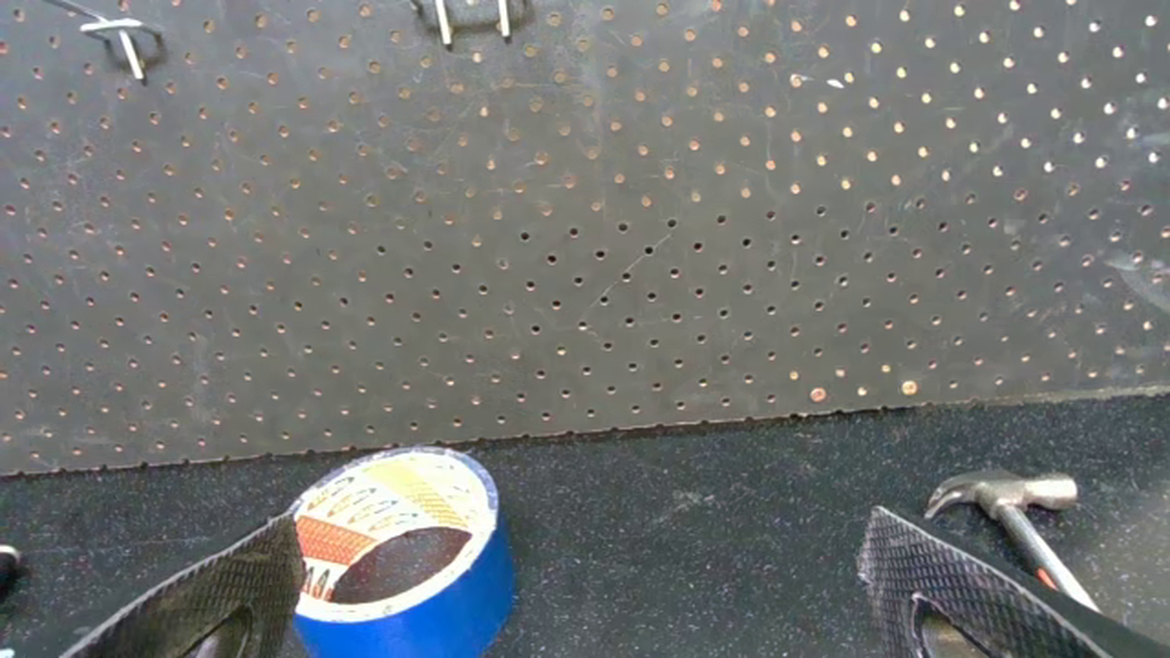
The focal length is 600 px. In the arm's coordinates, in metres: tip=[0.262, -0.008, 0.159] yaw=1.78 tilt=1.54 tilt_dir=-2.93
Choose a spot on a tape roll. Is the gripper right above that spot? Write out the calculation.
Tape roll: at (399, 521)
Spot straight below the gripper: below the picture
Offset right in the picture ≈ -0.105 m
Offset up in the picture ≈ 0.134 m
Picture right, in the arm's axes = (cos(yaw), sin(yaw)) = (cos(1.78), sin(1.78)) = (-0.208, 0.978)
Picture up, in the arm's axes = (-sin(yaw), cos(yaw)) = (-0.978, -0.208)
Move = offset right · picture right + offset up · picture up = -0.105 · (-0.208, 0.978) + 0.134 · (-0.978, -0.208) = (-0.109, -0.131) m
Goal = tip + move = (0.262, -0.008) + (-0.109, -0.131) = (0.153, -0.139) m
Length of the move = √((-0.109)² + (-0.131)²) = 0.170 m
Lined up (within 0.02 m)? 0.170 ≥ 0.02, so no
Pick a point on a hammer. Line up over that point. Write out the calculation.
Hammer: at (1006, 492)
Spot straight below the gripper: below the picture
Offset right in the picture ≈ 0.178 m
Offset up in the picture ≈ 0.128 m
Picture right, in the arm's axes = (cos(yaw), sin(yaw)) = (cos(1.78), sin(1.78)) = (-0.208, 0.978)
Picture up, in the arm's axes = (-sin(yaw), cos(yaw)) = (-0.978, -0.208)
Move = offset right · picture right + offset up · picture up = 0.178 · (-0.208, 0.978) + 0.128 · (-0.978, -0.208) = (-0.162, 0.147) m
Goal = tip + move = (0.262, -0.008) + (-0.162, 0.147) = (0.100, 0.139) m
Length of the move = √((-0.162)² + 0.147²) = 0.219 m
Lined up to begin with (within 0.02 m)? 0.219 ≥ 0.02, so no
